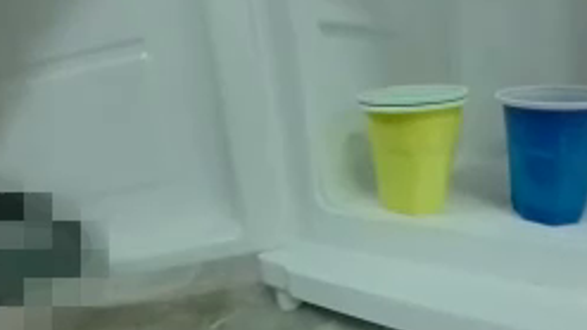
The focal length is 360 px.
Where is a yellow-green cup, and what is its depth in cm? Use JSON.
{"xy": [414, 150], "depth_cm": 21.9}
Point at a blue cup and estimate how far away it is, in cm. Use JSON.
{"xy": [557, 155], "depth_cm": 16.9}
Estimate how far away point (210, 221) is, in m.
0.291
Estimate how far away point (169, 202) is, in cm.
29.2
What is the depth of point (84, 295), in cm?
33.7
